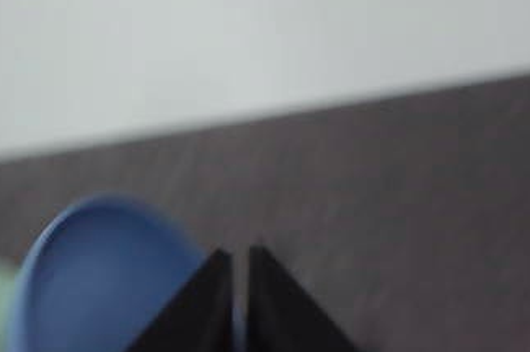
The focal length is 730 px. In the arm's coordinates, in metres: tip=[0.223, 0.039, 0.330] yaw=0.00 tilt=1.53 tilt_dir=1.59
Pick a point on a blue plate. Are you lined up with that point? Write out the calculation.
Blue plate: pixel (110, 263)
Where the gripper would land if lowered straight down: below the picture
Offset right in the picture ~ -0.125 m
Offset up in the picture ~ 0.247 m
Picture right, in the arm's axes = (cos(yaw), sin(yaw)) = (cos(0.00), sin(0.00)) = (1.000, 0.000)
Picture up, in the arm's axes = (-sin(yaw), cos(yaw)) = (0.000, 1.000)
Move = offset right * picture right + offset up * picture up = -0.125 * (1.000, 0.000) + 0.247 * (0.000, 1.000) = (-0.125, 0.247) m
Goal = tip + move = (0.223, 0.039) + (-0.125, 0.247) = (0.098, 0.286) m
Length of the move = sqrt((-0.125)**2 + 0.247**2) = 0.277 m
Lined up (within 0.02 m)? 0.277 >= 0.02, so no
